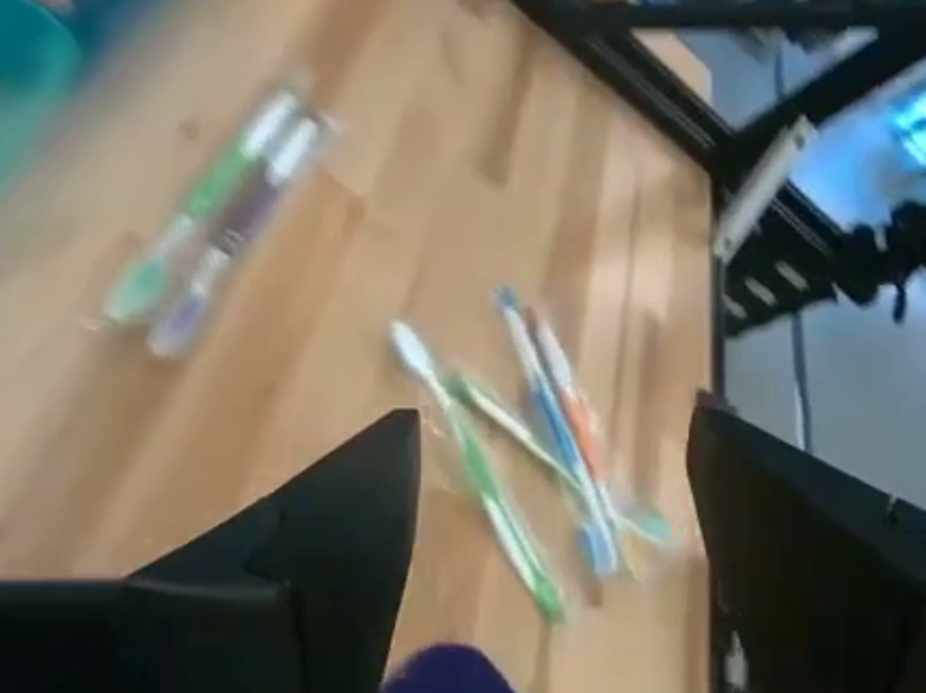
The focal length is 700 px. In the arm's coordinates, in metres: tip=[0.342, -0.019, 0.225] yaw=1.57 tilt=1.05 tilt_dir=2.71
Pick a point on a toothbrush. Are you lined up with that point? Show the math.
Toothbrush: at (137, 292)
Going straight down, the gripper lands at: (174, 628)
Offset right in the picture ~ -0.050 m
Offset up in the picture ~ 0.135 m
Picture right, in the arm's axes = (cos(yaw), sin(yaw)) = (cos(1.57), sin(1.57)) = (0.001, 1.000)
Picture up, in the arm's axes = (-sin(yaw), cos(yaw)) = (-1.000, 0.001)
Move = offset right * picture right + offset up * picture up = -0.050 * (0.001, 1.000) + 0.135 * (-1.000, 0.001) = (-0.135, -0.050) m
Goal = tip + move = (0.342, -0.019) + (-0.135, -0.050) = (0.207, -0.069) m
Length of the move = sqrt((-0.135)**2 + (-0.050)**2) = 0.144 m
Lined up (within 0.02 m)? 0.144 >= 0.02, so no
